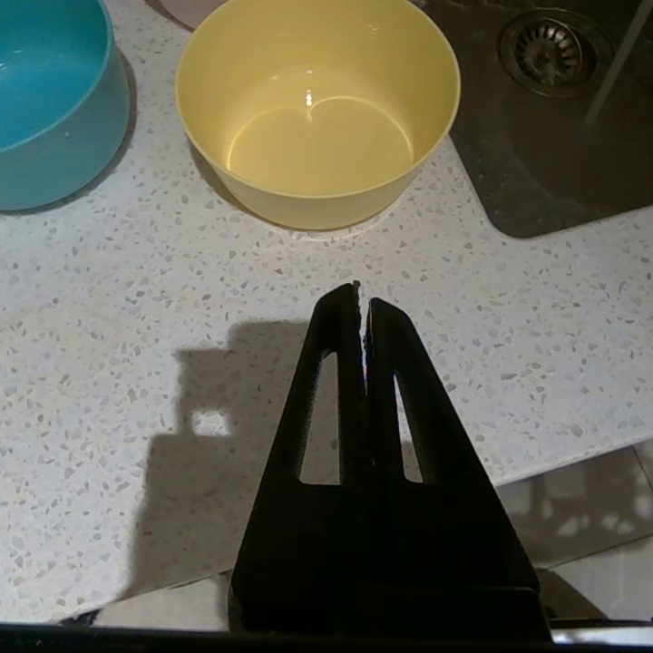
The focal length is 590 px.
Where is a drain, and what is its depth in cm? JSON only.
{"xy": [553, 43], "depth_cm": 32.3}
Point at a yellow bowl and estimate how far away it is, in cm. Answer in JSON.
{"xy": [319, 78], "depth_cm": 31.2}
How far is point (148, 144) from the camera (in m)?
0.309
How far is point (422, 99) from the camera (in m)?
0.282
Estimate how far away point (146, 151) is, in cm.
30.8
